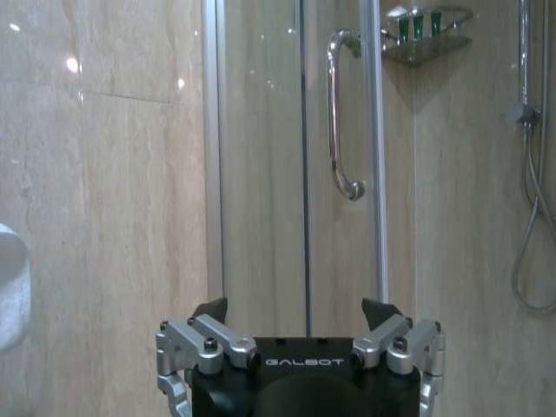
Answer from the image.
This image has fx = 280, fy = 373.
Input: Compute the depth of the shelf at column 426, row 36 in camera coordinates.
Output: 102.1cm
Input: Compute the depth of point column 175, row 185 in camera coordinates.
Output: 68.7cm
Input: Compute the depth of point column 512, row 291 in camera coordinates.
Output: 88.8cm
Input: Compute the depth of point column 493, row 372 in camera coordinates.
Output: 94.3cm
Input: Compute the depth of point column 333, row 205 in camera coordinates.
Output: 36.9cm
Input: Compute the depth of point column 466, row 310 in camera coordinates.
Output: 102.0cm
